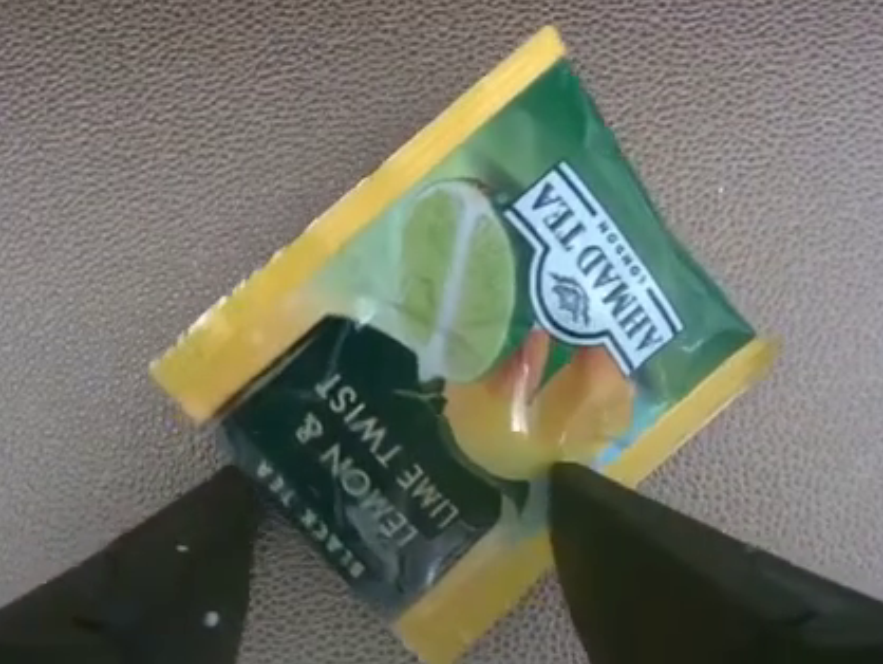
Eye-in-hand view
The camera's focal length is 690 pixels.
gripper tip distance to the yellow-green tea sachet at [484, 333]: 28 millimetres
